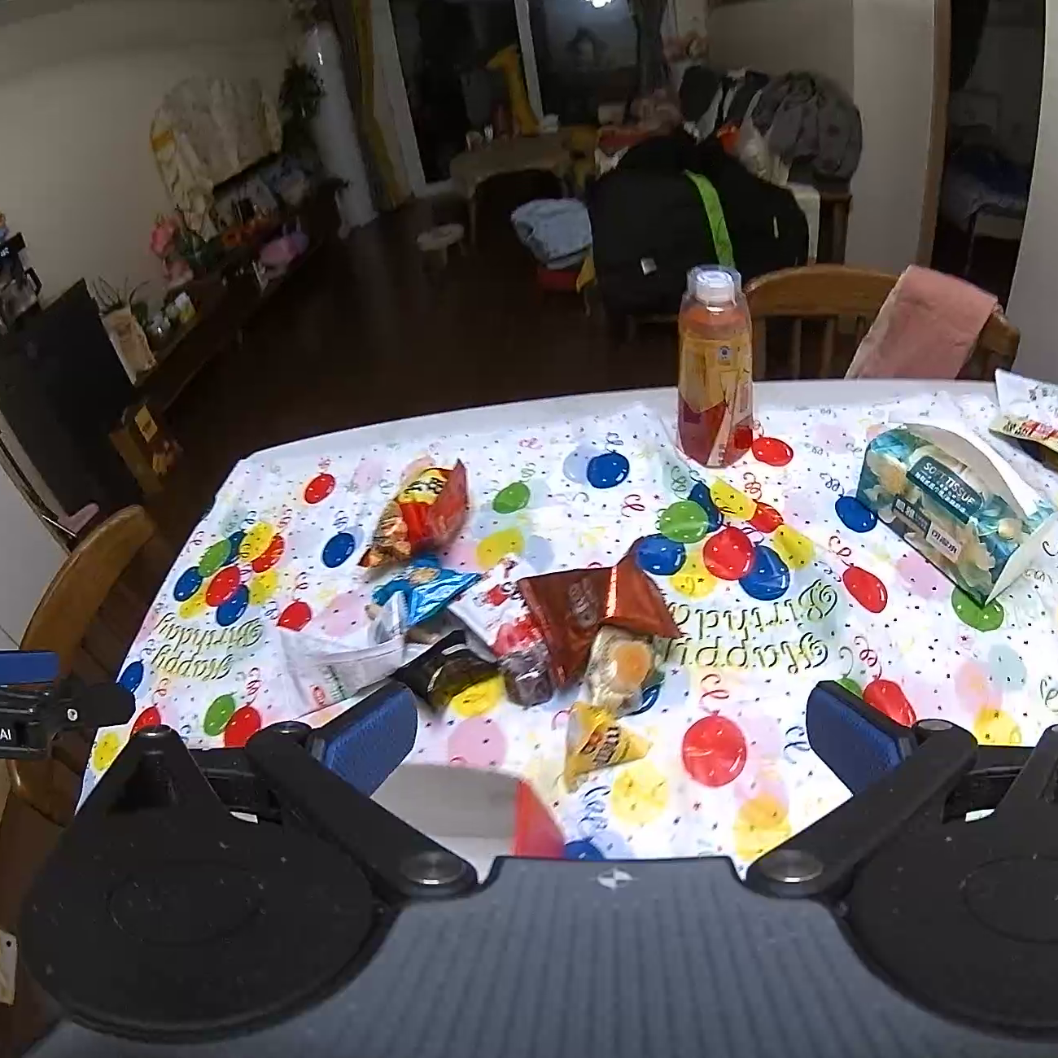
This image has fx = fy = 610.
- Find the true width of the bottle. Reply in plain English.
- The physical width of the bottle comes out to 6.3 cm.
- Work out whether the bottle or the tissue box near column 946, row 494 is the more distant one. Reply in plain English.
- Of the bottle and the tissue box near column 946, row 494, the camera is farther from the bottle.
